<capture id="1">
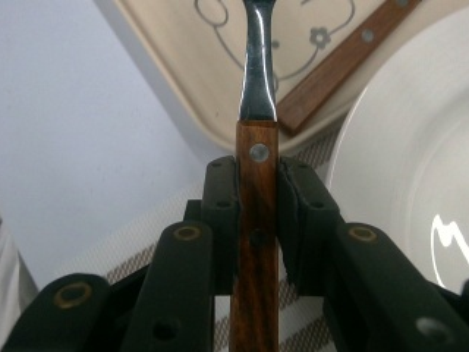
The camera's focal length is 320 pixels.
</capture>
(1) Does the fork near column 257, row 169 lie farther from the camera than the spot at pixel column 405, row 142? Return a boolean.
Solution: False
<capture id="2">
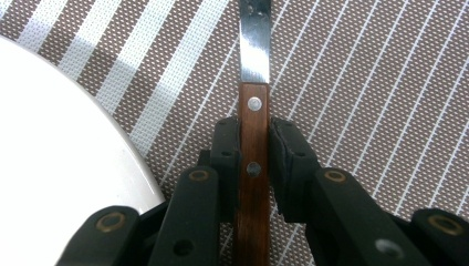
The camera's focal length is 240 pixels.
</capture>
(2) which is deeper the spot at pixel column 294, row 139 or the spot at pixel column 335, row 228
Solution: spot at pixel column 294, row 139
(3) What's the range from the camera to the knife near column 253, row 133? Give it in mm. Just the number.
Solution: 94
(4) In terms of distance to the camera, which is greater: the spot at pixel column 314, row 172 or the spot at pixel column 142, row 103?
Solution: spot at pixel column 142, row 103
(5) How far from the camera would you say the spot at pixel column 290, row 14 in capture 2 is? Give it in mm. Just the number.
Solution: 114
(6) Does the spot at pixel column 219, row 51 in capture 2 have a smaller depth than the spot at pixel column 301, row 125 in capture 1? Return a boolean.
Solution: True
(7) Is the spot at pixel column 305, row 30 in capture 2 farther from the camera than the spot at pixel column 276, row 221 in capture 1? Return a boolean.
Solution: True
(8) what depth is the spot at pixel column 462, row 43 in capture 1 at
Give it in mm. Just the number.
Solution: 130
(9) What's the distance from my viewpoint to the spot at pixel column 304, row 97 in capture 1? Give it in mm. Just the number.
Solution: 148
